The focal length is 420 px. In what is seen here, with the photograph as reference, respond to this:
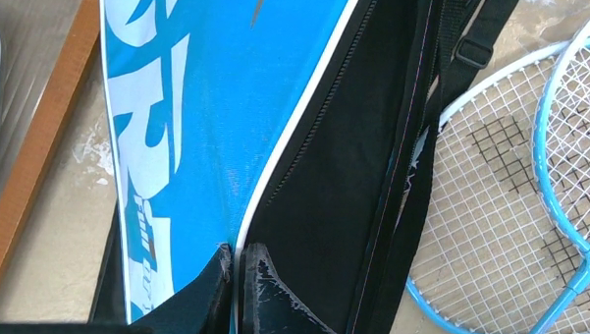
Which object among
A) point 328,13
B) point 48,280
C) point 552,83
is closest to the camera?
point 328,13

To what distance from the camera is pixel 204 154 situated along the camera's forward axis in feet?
0.506

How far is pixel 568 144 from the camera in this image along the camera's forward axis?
0.971 ft

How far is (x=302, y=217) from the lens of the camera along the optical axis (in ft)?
0.960

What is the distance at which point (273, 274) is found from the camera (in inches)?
4.49

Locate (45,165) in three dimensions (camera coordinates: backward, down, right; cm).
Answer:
(-28.9, -0.1, -17.8)

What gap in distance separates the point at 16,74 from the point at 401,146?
0.911ft

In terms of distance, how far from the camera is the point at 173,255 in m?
0.164

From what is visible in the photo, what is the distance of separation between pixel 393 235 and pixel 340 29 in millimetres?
194

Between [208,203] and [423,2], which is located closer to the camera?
[208,203]

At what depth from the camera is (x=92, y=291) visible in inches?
12.11

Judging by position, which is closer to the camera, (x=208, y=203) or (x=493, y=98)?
(x=208, y=203)

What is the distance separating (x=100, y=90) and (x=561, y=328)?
371 mm

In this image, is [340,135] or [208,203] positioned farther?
[340,135]

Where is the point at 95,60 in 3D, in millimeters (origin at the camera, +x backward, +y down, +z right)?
(-295, -76, -143)

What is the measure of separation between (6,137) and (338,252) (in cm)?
25.1

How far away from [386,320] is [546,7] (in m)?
0.243

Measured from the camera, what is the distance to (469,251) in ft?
0.987

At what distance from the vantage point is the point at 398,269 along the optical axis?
0.298 metres

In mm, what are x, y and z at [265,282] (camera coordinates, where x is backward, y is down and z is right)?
(-107, 29, -8)

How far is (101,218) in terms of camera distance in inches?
12.09

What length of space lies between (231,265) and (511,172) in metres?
0.245

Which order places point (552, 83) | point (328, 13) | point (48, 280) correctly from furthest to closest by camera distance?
point (48, 280) > point (552, 83) > point (328, 13)
